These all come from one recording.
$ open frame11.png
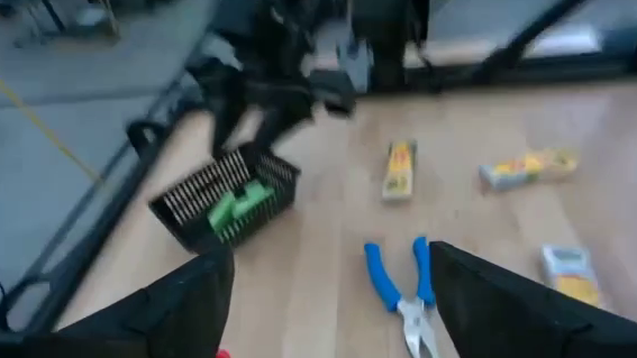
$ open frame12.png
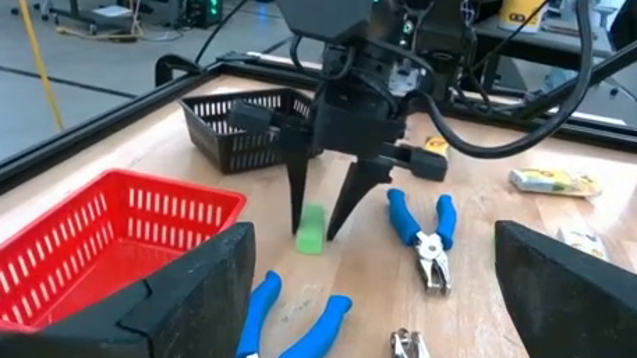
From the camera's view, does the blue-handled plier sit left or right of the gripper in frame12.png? right
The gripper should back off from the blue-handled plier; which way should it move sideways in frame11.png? left
